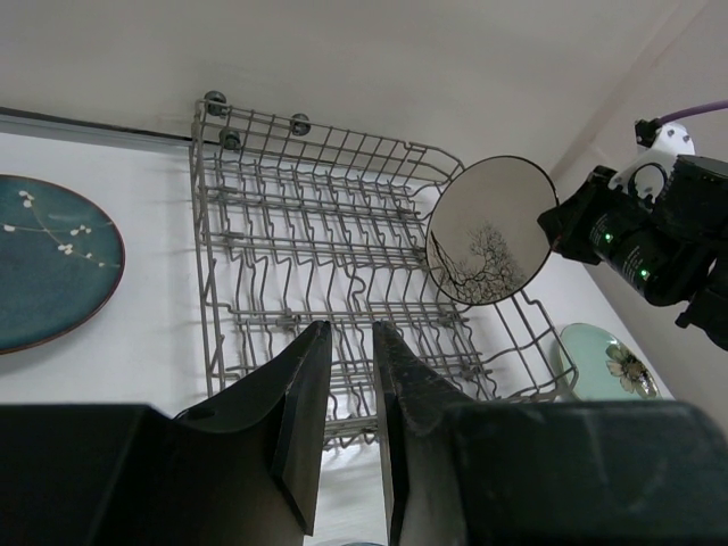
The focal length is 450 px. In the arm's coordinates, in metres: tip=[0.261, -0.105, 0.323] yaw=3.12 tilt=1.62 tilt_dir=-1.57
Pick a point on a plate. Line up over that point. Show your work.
Plate: pixel (61, 247)
Where the gripper would land: (214, 537)
Gap right in the image ≈ -0.211 m
Gap up in the image ≈ 0.242 m
Image right, in the arm's axes = (cos(yaw), sin(yaw)) = (cos(3.12), sin(3.12)) = (-1.000, 0.022)
Image up, in the arm's axes = (-sin(yaw), cos(yaw)) = (-0.022, -1.000)
Move = gap right · image right + gap up · image up = -0.211 · (-1.000, 0.022) + 0.242 · (-0.022, -1.000) = (0.206, -0.247) m
Target = tip + move = (0.261, -0.105) + (0.206, -0.247) = (0.467, -0.352) m
Length of the move = √(0.206² + (-0.247)²) = 0.322 m
Lined up already (within 0.02 m)? 0.322 ≥ 0.02, so no
